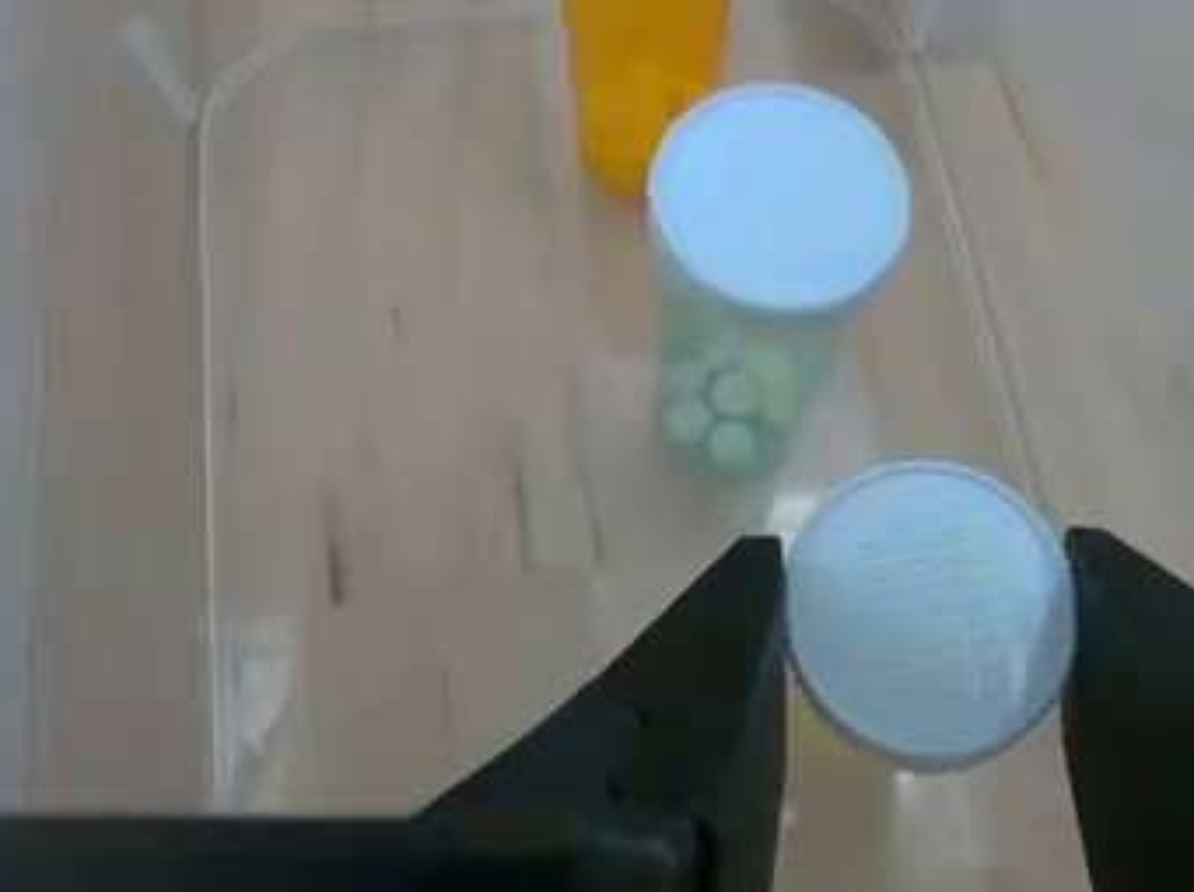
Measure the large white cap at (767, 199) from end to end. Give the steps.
Actual size ≈ 2.5 cm
Edges: (649, 199), (908, 199)
Size in pixels = 908 − 649 = 259 px
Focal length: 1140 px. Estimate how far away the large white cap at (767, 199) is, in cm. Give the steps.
Depth = focal length × actual size ÷ size in pixels = 1140 × 2.5 ÷ 259 = 11.0 cm
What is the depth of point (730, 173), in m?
0.11
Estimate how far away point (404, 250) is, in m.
0.18
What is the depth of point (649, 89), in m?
0.16
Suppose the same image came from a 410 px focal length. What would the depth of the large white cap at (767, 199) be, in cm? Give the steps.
Depth = focal length × actual size ÷ size in pixels = 410 × 2.5 ÷ 259 = 4.0 cm
